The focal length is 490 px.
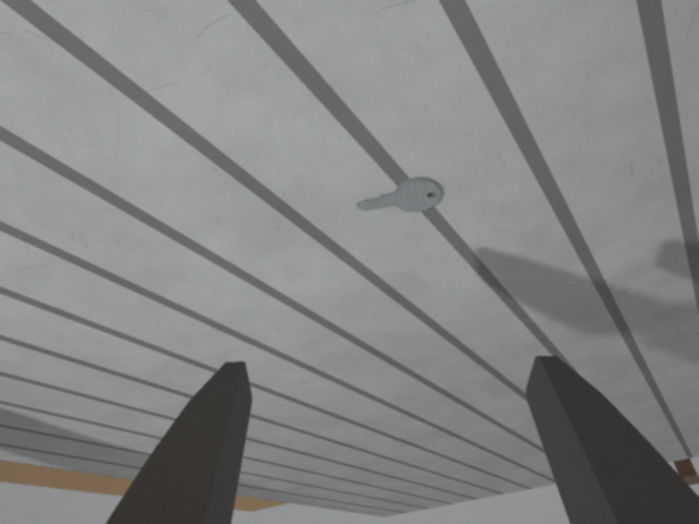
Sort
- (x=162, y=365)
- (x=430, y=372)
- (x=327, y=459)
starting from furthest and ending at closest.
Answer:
(x=327, y=459) > (x=430, y=372) > (x=162, y=365)

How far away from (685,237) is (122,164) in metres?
0.298

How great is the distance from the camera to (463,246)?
0.880ft

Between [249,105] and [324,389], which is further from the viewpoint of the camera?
[324,389]

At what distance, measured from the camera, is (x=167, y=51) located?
164 millimetres

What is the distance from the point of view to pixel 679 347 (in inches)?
16.21

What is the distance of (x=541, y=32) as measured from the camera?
170 millimetres

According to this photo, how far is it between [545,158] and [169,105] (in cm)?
16.0

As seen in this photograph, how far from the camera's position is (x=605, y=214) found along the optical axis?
10.07 inches

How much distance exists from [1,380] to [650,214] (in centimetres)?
44.2

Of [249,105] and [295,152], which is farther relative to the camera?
[295,152]

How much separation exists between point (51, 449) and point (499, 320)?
0.460 meters

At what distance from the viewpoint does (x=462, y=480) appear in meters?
0.797

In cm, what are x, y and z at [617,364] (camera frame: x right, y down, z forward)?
(23.7, 9.0, 43.1)

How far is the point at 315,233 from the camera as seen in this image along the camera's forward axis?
0.816ft

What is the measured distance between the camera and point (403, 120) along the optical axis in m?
0.196

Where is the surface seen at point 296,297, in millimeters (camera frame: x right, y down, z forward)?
(-32, 22, 297)
